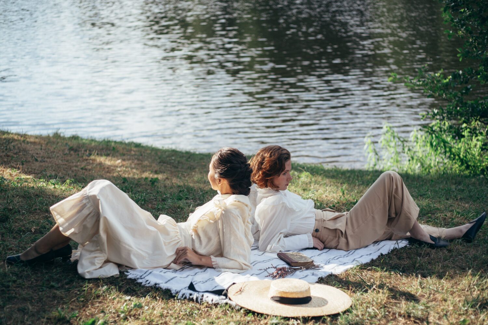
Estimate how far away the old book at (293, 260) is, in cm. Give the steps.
Opposite edges: (276, 254), (313, 264)
Actual size: about 35.5 cm
Size in pixels = sqrt((313 - 276)^2 + (264 - 254)^2) = 38 px
Focal length: about 470 px
Distance = focal length * actual size / size in pixels = 470 * 35.5 / 38 = 439.1 cm
